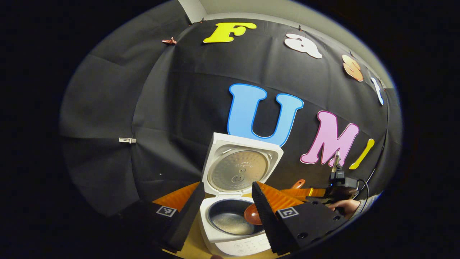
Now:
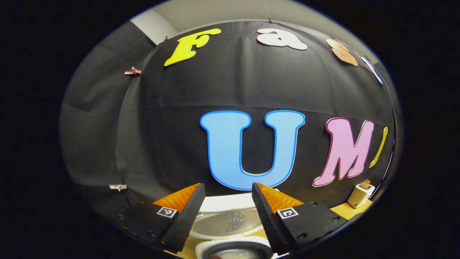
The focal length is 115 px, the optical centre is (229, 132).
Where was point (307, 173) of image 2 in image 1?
[297, 147]
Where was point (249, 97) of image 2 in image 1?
[268, 80]
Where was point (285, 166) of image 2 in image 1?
[283, 135]
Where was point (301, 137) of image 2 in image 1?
[298, 117]
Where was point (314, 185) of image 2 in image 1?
[301, 160]
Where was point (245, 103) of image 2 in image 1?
[265, 83]
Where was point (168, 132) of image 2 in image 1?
[197, 93]
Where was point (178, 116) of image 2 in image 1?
[210, 82]
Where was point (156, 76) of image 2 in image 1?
[193, 49]
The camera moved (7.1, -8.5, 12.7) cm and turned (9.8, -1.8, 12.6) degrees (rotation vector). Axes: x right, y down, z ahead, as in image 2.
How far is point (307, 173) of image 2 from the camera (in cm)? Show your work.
In image 1: (297, 147)
Lens distortion: too large to triangulate
Depth ≈ 30.3 cm
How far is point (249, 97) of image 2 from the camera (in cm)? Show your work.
In image 1: (268, 80)
Lens distortion: too large to triangulate
Depth ≈ 34.6 cm
